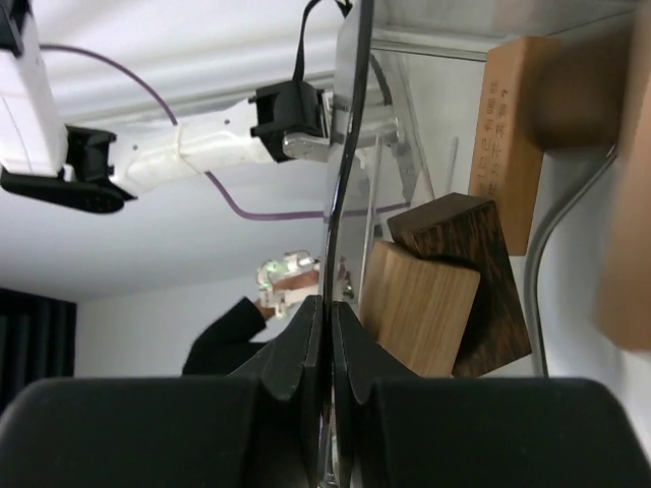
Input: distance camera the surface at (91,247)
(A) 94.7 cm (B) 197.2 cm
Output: (B)
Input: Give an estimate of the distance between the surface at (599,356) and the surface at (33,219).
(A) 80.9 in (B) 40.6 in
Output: (A)
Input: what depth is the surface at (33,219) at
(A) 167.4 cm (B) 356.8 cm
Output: (A)
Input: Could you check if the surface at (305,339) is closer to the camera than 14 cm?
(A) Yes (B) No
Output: (A)
